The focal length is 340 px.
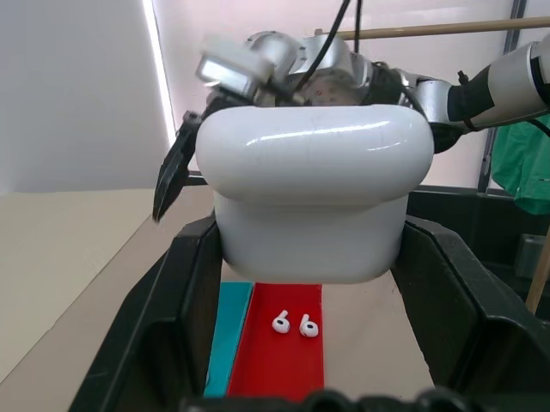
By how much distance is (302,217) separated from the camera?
0.09 m

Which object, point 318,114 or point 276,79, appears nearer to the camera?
point 318,114

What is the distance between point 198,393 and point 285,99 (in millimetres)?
245

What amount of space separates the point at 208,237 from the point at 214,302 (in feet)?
0.06

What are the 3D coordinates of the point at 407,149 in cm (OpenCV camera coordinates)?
(2.8, -1.2, 7.2)

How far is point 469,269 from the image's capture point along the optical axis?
67 millimetres

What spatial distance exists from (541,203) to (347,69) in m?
0.73

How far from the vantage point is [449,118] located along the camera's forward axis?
35.0 centimetres

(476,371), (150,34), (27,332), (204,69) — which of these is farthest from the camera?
(150,34)

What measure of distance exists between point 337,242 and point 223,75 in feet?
0.64

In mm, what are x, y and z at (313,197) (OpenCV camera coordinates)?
(9, -2, 77)

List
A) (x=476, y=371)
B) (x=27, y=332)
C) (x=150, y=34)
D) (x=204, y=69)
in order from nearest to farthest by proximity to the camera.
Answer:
(x=476, y=371) → (x=204, y=69) → (x=27, y=332) → (x=150, y=34)

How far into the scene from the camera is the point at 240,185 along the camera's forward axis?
0.08m

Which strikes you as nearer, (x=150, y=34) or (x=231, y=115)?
(x=231, y=115)

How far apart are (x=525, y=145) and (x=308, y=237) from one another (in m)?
0.87

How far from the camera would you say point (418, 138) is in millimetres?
73

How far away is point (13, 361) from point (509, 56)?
0.55 meters

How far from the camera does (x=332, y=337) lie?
317mm

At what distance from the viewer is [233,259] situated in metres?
0.09

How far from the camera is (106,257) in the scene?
1.596 ft

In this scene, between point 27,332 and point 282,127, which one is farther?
point 27,332

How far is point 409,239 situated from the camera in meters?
0.09

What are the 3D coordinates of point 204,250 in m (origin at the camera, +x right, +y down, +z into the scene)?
(-0.017, 0.010, 0.079)
